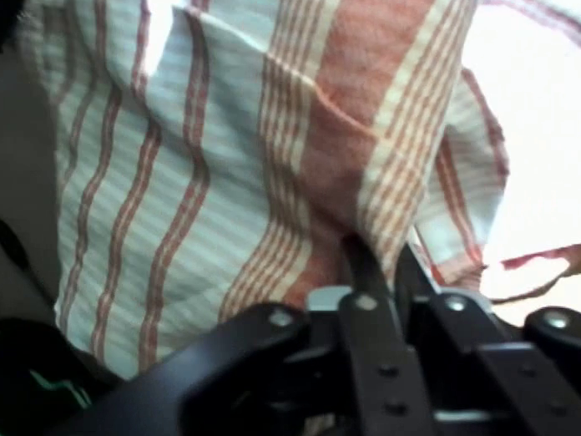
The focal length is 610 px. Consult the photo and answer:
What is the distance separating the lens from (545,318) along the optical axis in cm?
12.2

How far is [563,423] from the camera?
0.09 metres

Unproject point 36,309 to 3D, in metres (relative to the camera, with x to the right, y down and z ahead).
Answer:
(-0.474, 0.170, 1.121)

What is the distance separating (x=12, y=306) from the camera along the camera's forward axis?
111.1cm

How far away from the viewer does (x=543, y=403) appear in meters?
0.09

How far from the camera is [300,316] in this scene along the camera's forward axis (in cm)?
12.4

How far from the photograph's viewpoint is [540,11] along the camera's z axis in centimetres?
28.1

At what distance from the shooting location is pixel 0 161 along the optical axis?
103.5 centimetres

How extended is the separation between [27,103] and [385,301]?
3.342ft

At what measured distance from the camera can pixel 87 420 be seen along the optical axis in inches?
3.57

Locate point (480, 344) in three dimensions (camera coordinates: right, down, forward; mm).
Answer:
(33, 22, 110)

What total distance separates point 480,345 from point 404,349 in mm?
14

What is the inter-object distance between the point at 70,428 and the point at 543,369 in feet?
0.24

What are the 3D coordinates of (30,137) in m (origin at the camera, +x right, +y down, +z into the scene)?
(-0.446, -0.138, 1.030)

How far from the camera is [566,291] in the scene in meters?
0.34

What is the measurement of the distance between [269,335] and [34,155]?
1.03 metres

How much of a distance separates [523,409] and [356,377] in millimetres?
24
